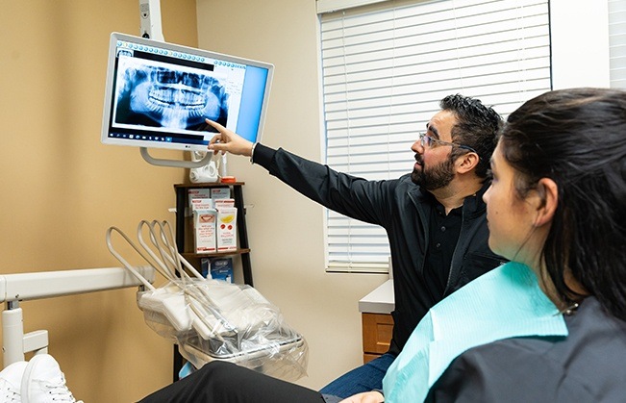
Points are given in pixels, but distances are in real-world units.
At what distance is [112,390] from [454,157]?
1.73 meters

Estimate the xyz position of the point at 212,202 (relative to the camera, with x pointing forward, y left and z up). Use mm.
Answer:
(2664, 499, -5)

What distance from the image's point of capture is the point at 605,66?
2.13 metres

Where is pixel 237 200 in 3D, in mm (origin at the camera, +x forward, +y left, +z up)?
(2771, 389, 5)

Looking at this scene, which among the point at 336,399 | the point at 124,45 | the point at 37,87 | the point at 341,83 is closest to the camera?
the point at 336,399

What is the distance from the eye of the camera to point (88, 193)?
2.21 metres

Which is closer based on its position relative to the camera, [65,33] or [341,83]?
[65,33]

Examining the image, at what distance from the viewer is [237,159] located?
286 centimetres

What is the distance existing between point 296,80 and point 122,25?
85 cm

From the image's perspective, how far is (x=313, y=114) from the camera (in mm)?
2678

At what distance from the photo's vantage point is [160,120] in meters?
1.83

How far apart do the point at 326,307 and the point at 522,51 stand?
1.49 meters

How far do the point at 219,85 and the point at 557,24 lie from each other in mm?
1416

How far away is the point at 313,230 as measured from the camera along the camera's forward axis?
269cm

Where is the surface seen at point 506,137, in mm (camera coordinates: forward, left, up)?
(853, -309, 103)

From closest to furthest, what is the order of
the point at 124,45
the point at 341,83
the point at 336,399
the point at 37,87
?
the point at 336,399 → the point at 124,45 → the point at 37,87 → the point at 341,83

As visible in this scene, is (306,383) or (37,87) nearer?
(37,87)

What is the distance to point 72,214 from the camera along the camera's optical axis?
213 cm

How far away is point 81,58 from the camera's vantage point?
2189 mm

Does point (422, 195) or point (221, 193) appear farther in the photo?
point (221, 193)

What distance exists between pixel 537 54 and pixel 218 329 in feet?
5.65

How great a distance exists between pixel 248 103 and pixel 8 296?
1024 millimetres

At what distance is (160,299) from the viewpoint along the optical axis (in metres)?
1.82
